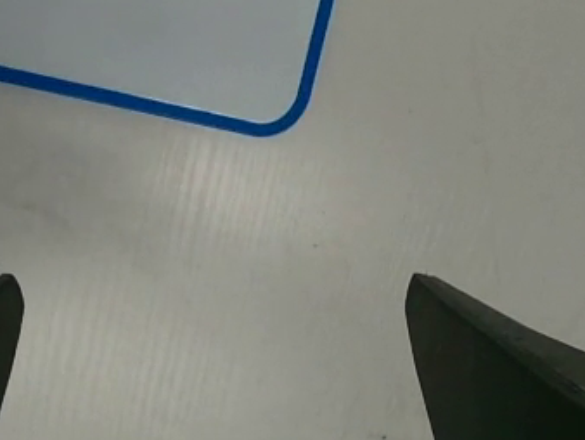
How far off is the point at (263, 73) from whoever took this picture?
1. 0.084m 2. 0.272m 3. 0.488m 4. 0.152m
2.
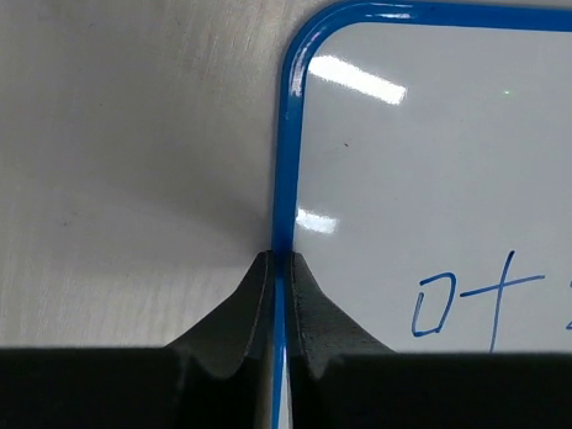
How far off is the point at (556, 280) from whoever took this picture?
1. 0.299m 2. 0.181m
2.
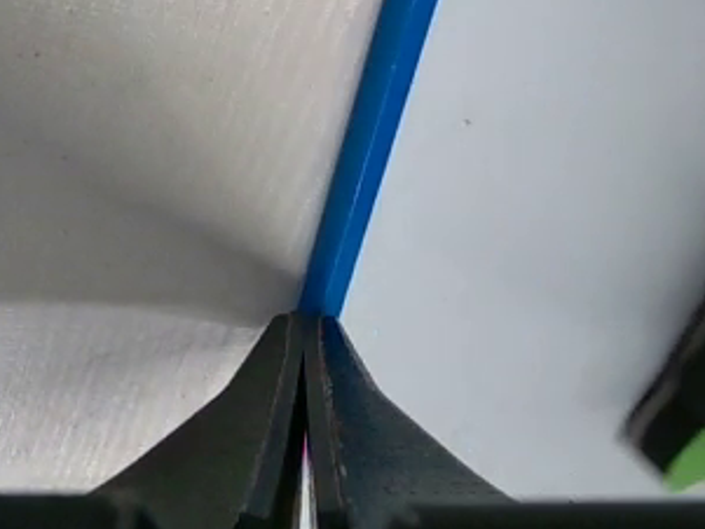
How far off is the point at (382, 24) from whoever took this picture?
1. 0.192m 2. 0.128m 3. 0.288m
2.
